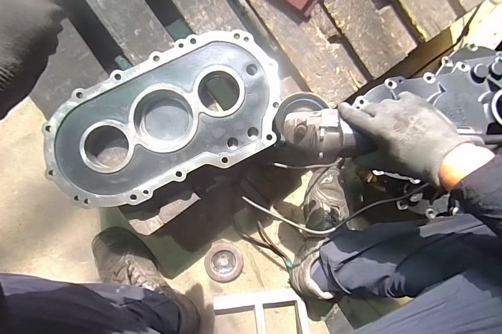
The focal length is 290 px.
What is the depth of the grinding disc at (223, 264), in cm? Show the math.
Endpoints: (223, 241), (223, 283)
Real size ≈ 9.9 cm
Size in the image = 283 - 241 = 42 px
Depth = focal length × real size / size in the image = 290 × 9.9 / 42 = 68.4 cm
